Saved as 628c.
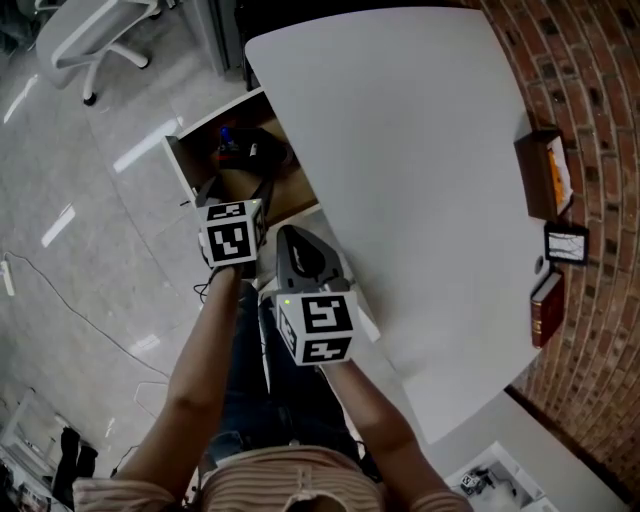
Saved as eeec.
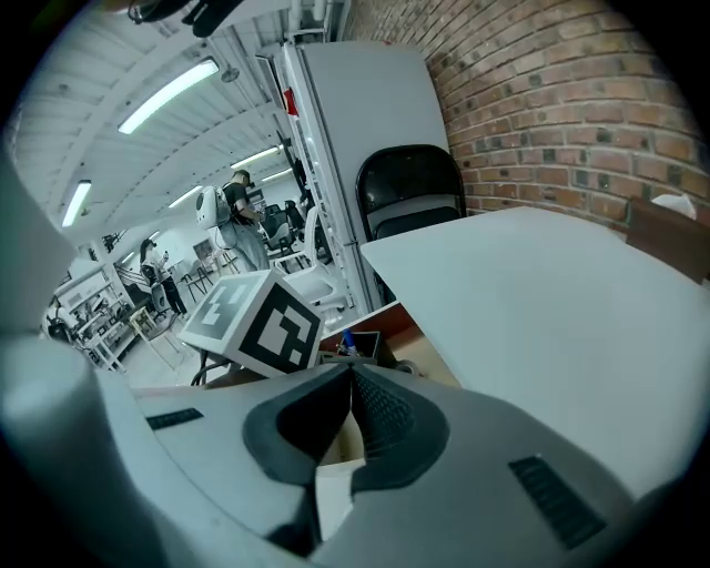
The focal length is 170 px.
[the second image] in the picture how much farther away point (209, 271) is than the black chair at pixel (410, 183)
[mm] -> 2762
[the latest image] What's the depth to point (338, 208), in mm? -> 579
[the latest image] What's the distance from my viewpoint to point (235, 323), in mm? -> 84
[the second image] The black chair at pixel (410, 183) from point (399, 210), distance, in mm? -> 109
